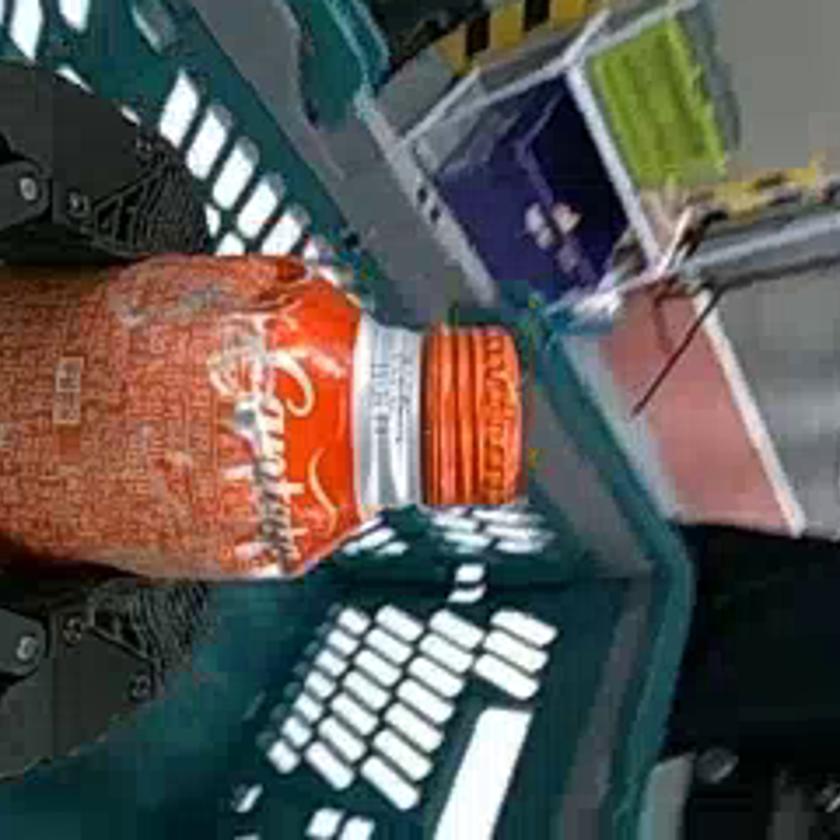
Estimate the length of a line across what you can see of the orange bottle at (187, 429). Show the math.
Physical span ~ 5.8 cm
Edges: (187, 257), (187, 575)
Span in pixels = 575 - 257 = 318 px
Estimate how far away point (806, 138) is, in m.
1.821
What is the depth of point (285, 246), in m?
0.283
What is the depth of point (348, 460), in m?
0.136
